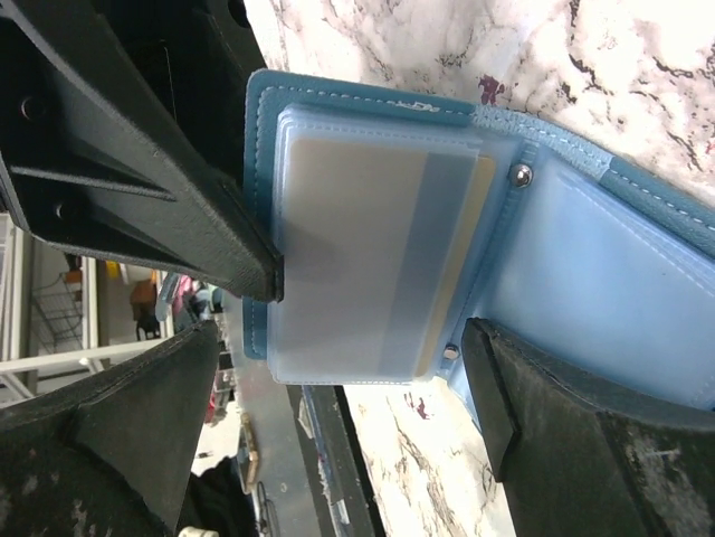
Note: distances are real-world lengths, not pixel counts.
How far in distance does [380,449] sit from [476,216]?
0.17 meters

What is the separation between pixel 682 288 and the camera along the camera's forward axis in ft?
0.28

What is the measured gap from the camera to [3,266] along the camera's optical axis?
6.524 feet

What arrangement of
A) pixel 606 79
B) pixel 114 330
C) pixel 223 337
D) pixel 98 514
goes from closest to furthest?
pixel 98 514 → pixel 606 79 → pixel 223 337 → pixel 114 330

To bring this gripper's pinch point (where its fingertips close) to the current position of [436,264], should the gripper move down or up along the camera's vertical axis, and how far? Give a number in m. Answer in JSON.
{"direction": "up", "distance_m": 0.022}

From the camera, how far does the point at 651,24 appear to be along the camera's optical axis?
93 millimetres

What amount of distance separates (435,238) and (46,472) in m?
0.10

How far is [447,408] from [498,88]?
12.3 cm

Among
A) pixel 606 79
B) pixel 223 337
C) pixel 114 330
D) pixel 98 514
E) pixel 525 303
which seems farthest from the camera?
pixel 114 330

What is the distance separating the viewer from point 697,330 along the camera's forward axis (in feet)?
0.28

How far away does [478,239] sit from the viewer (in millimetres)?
128

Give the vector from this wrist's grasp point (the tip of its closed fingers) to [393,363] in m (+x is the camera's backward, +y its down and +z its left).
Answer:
(-0.004, 0.012, -0.017)

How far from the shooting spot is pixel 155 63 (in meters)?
0.14

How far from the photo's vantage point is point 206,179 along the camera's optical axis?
0.11 metres

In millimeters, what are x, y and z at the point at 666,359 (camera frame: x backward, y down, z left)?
(-90, 18, -64)

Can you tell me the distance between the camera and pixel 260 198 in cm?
11.6

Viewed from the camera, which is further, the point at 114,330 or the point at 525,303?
the point at 114,330

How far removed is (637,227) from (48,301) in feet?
8.41

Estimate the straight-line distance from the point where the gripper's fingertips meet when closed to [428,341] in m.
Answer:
0.03

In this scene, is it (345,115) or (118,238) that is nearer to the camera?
(345,115)

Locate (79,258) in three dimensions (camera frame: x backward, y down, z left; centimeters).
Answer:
(-215.9, -6.4, 140.1)

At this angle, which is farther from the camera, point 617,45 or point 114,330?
point 114,330

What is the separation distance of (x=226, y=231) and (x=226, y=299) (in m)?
0.73

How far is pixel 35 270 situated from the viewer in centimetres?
212.5

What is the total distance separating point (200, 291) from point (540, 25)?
2.19m

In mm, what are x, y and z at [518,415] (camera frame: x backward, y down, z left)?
(-103, 34, -37)

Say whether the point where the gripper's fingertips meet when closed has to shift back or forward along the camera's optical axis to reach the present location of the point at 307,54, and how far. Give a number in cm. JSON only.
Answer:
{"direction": "forward", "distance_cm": 14.0}
